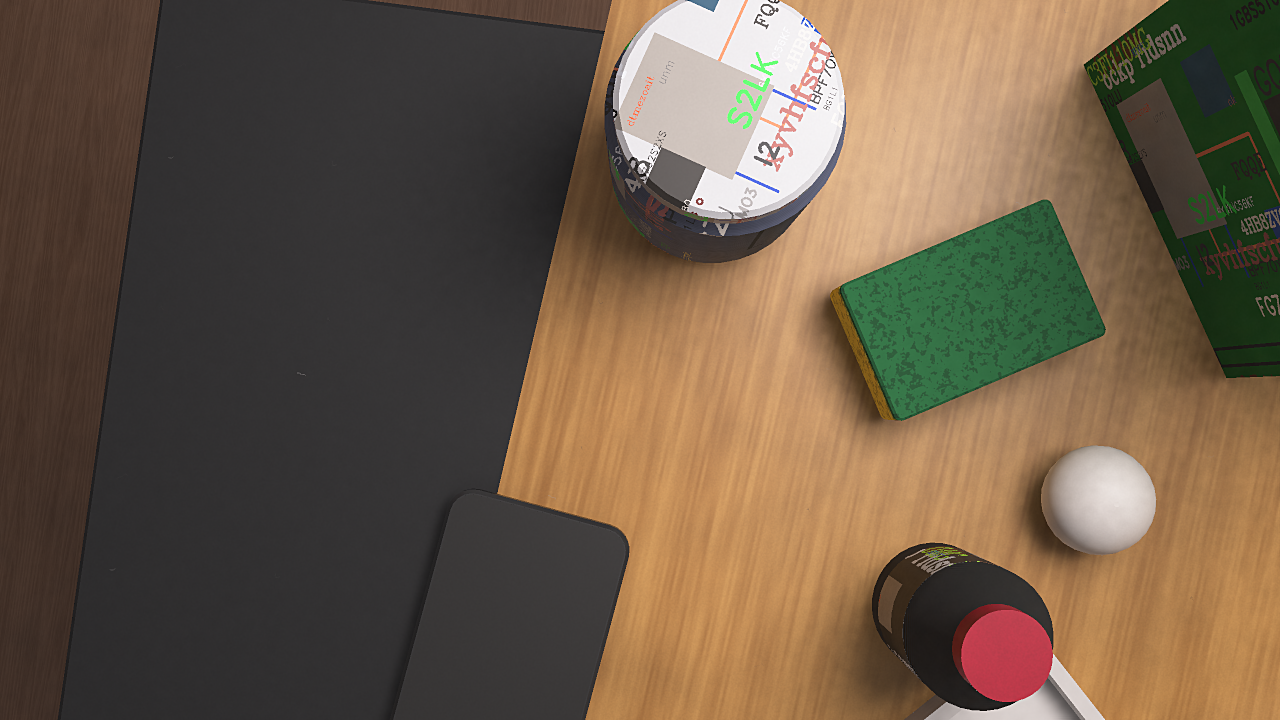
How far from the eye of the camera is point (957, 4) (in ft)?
1.847

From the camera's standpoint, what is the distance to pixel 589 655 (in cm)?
54.7

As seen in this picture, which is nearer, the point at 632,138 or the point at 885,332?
the point at 632,138

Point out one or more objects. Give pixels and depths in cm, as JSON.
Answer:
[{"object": "jar", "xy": [722, 125], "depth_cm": 44.4}, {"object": "bottle", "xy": [964, 626], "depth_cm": 45.2}]

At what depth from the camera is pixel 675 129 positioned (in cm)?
44.4

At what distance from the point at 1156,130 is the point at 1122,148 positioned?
37 millimetres

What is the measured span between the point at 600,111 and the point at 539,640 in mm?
217

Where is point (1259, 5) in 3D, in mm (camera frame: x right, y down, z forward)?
(190, -109, 419)

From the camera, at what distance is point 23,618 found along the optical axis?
146.7cm

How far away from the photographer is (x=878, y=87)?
562mm

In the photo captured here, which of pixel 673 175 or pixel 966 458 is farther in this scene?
pixel 966 458

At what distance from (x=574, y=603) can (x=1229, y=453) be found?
0.274 meters

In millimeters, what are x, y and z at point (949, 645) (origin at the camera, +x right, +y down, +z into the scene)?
(105, 97, 462)

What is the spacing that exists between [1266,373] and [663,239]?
0.236m

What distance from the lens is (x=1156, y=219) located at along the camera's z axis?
55.7 cm

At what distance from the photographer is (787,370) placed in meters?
0.559

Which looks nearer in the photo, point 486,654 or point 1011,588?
point 1011,588

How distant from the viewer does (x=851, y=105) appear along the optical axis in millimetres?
562
